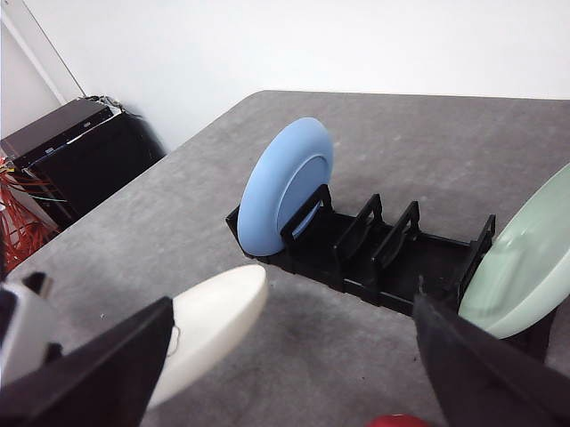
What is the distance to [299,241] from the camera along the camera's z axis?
55.9 cm

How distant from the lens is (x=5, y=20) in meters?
1.885

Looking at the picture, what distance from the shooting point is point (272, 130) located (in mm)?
921

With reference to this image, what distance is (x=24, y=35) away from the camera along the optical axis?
6.355 feet

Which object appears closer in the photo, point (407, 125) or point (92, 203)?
point (407, 125)

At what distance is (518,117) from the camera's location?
2.173 feet

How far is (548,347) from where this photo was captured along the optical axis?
381 millimetres

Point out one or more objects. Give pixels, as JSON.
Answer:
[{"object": "pomegranate", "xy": [392, 420]}, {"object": "white plate", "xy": [208, 329]}]

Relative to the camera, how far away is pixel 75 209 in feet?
5.593

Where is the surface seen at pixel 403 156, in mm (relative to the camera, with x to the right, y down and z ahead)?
(188, -96, 687)

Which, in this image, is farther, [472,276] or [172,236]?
[172,236]

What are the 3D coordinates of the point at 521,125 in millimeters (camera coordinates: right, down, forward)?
(363, -138, 644)

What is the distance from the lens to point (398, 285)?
48.2 cm

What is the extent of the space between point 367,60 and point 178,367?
73.3 cm

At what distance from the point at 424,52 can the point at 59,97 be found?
2.033 m

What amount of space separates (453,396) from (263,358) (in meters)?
0.399

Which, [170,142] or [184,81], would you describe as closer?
[184,81]

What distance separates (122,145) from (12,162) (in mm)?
407
